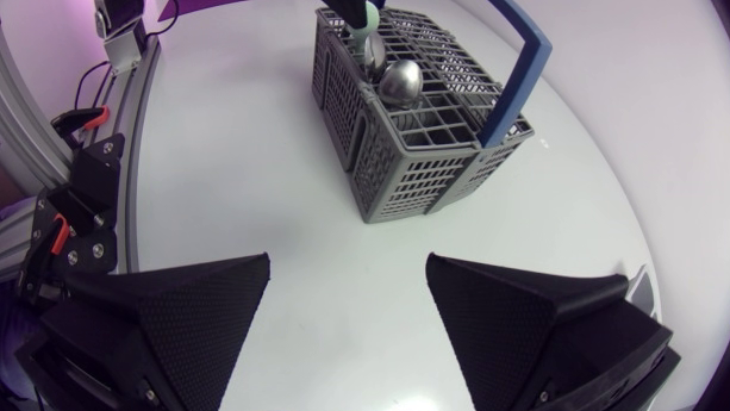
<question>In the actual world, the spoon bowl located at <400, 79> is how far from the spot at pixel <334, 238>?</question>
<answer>around 6.1 in</answer>
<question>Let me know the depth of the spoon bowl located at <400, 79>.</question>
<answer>around 6.5 in</answer>
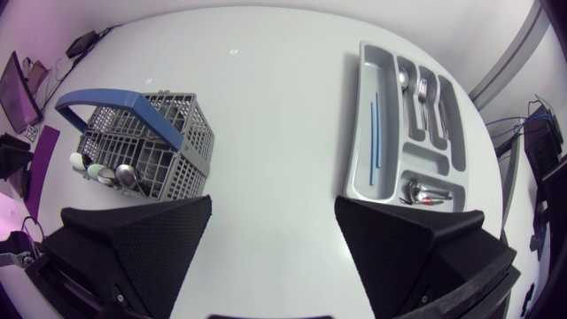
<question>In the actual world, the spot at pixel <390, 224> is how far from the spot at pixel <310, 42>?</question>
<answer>around 19.9 in</answer>
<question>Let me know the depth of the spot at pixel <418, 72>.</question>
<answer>around 14.2 in</answer>
